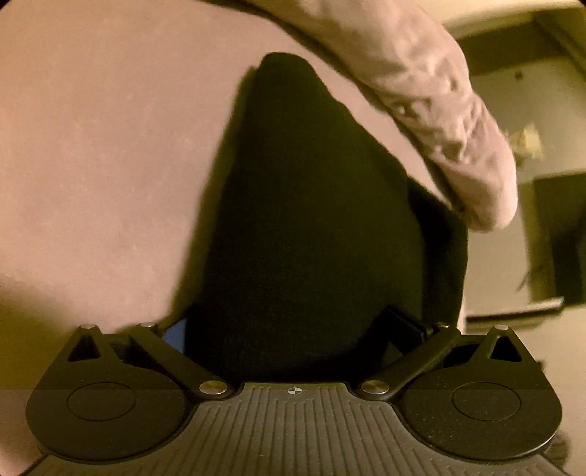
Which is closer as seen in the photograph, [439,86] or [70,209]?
[70,209]

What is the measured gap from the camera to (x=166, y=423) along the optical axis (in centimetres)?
4.6

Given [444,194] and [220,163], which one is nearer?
[220,163]

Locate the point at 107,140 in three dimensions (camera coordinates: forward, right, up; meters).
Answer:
(0.106, -0.091, 0.050)

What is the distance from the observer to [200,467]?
0.04 m

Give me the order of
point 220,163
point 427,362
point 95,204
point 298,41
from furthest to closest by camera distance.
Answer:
point 298,41
point 220,163
point 95,204
point 427,362

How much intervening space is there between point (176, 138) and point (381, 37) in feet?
0.82

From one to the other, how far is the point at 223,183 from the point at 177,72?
8.0 cm

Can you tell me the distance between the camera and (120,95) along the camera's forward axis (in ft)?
0.36

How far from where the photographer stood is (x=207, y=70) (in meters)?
0.15

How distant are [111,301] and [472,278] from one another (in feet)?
6.63

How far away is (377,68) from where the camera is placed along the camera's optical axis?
0.894ft

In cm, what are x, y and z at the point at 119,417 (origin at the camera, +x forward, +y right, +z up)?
(4.3, -3.9, -3.9)

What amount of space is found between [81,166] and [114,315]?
0.229 ft

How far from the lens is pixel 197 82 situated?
0.15m

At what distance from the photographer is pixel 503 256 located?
1476 mm

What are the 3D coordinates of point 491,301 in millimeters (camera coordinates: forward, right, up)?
(1484, 1346, -400)

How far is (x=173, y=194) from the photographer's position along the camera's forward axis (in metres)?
0.13

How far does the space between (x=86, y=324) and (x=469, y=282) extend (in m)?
2.03

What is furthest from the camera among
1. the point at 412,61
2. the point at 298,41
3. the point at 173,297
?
the point at 412,61

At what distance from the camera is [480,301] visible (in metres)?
1.54

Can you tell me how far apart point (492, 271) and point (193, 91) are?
2.00 metres
